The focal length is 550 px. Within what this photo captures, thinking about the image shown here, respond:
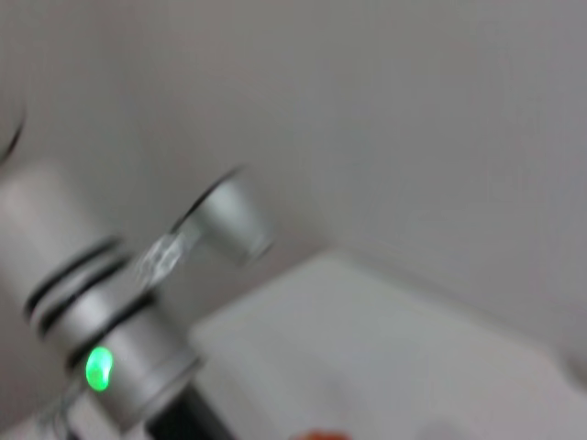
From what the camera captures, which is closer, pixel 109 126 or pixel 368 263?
pixel 368 263

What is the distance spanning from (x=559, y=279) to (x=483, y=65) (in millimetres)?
192

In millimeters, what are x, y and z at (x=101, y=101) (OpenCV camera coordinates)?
(-374, -227, 1057)

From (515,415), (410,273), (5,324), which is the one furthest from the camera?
(5,324)

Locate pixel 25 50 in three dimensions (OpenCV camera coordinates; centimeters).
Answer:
(-47.5, -29.5, 97.0)

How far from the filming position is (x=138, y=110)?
1.091m

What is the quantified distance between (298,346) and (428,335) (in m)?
0.153

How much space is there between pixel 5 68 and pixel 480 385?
0.903 meters

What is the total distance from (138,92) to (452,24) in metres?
0.776

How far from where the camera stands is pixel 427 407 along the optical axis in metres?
0.510

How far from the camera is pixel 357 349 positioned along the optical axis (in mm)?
616

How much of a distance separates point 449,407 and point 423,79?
0.295m

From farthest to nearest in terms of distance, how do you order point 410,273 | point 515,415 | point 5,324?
point 5,324 → point 410,273 → point 515,415

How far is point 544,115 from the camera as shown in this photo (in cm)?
41.5

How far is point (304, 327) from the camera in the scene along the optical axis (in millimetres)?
687

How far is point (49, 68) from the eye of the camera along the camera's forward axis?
0.997 meters

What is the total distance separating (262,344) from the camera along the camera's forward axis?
681mm

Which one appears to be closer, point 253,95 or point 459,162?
point 459,162

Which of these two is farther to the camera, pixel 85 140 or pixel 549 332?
pixel 85 140

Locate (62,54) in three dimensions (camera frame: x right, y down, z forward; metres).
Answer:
(-0.423, -0.298, 1.001)

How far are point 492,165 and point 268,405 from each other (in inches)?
12.83

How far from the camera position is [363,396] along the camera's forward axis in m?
0.548

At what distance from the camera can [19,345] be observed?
1057mm
